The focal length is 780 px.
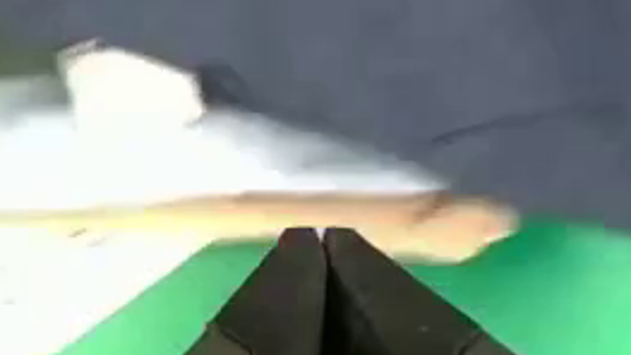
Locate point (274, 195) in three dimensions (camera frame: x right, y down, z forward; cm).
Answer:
(-1.8, 0.7, 32.7)

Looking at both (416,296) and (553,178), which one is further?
(553,178)

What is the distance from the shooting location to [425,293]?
0.281ft

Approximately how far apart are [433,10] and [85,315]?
0.186 meters

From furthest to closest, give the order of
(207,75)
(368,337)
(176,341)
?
1. (176,341)
2. (207,75)
3. (368,337)

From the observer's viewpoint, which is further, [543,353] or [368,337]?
[543,353]

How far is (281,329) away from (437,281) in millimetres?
286

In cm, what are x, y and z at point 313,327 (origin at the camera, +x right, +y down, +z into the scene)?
(0.0, 1.4, 7.6)

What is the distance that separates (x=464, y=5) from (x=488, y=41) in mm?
15

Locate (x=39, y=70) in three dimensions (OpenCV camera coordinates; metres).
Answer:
(-0.102, -0.039, 0.275)

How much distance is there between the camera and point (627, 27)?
26.4 centimetres

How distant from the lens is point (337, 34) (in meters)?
0.255

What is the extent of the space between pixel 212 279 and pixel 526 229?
0.145 m

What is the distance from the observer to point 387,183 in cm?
32.7

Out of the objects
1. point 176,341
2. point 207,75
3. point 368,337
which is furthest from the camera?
point 176,341

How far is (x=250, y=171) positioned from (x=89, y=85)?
0.080 meters

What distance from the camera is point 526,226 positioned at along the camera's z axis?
369 mm

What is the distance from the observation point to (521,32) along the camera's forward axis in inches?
10.64

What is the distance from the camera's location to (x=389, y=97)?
10.17 inches

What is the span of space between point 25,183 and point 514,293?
21.6 cm

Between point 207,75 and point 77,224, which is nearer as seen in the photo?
point 207,75

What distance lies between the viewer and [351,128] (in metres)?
0.259

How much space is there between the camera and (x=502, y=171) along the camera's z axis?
0.272m
